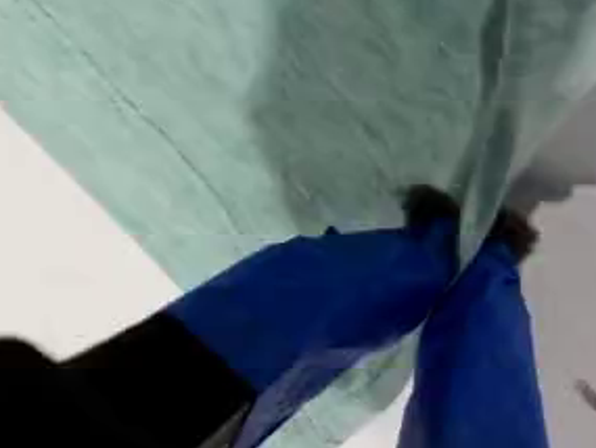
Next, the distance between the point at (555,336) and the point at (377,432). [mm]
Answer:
~44 millimeters
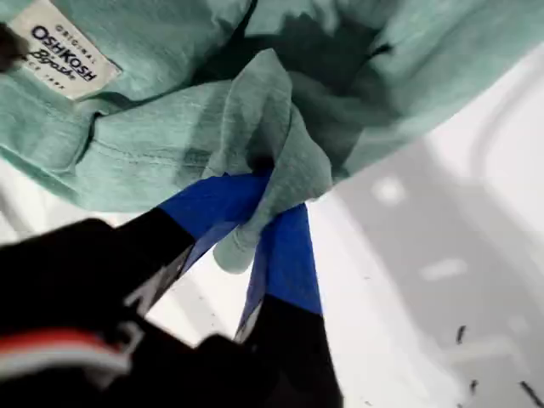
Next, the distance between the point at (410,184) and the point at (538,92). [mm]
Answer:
~55 millimeters
